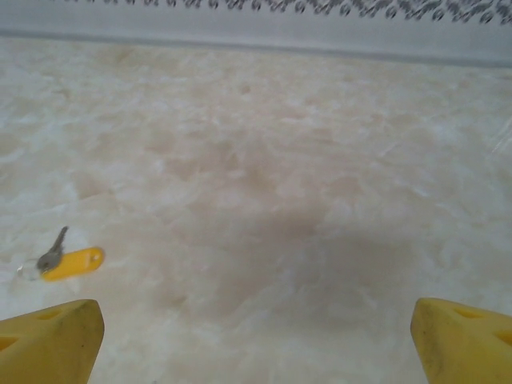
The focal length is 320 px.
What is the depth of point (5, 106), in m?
0.37
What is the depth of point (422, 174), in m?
0.31
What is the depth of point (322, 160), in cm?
32.1
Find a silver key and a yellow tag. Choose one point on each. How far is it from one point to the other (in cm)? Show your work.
Silver key: at (49, 262), depth ≈ 25.8 cm
Yellow tag: at (86, 260), depth ≈ 25.8 cm
Gap in the image plane ≈ 3.1 cm
Depth gap = 25.8 − 25.8 = 0.0 cm
Straight-line distance = √(gap in the image plane² + depth gap²) = √(3.1² + 0.0²) = 3.1 cm
